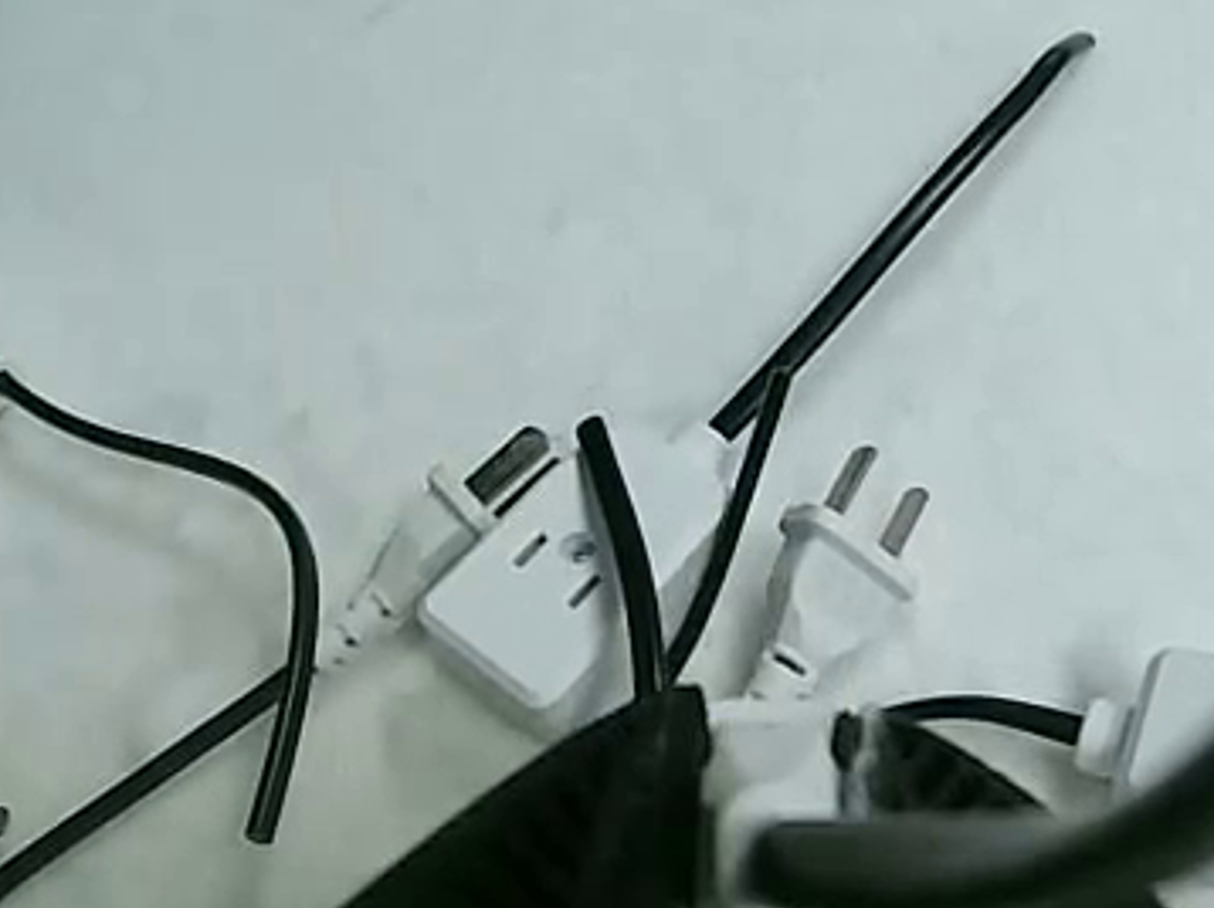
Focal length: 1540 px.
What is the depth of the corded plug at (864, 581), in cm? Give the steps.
Real span: about 2.3 cm
Edge pixels: (776, 564), (915, 592)
Apparent span = sqrt((915 - 776)^2 + (592 - 564)^2) = 142 px
Distance from the camera = focal length * real span / apparent span = 1540 * 2.3 / 142 = 24.9 cm
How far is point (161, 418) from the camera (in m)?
0.29
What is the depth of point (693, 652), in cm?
24.3
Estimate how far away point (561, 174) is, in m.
0.30
